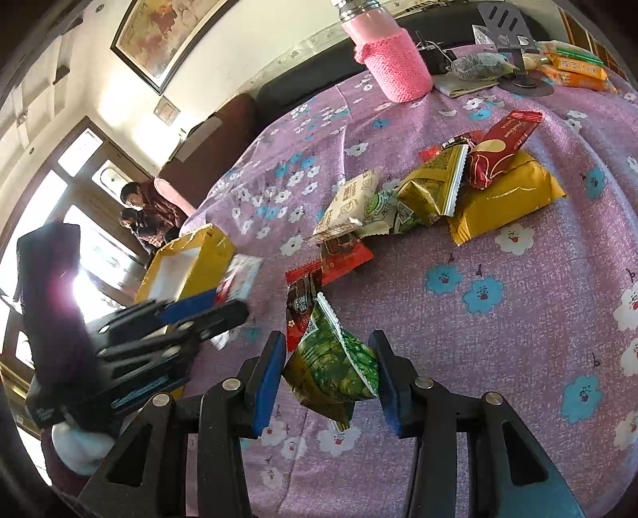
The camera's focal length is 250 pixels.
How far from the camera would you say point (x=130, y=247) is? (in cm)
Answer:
Approximately 236.3 centimeters.
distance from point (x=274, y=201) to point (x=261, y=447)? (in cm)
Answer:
Just about 26.9 centimeters.
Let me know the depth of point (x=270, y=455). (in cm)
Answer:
12.6 centimeters.
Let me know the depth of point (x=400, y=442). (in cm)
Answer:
Depth: 9.7 centimeters.
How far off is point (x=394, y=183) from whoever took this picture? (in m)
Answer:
0.193 meters from the camera.
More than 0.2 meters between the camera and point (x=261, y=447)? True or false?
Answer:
False
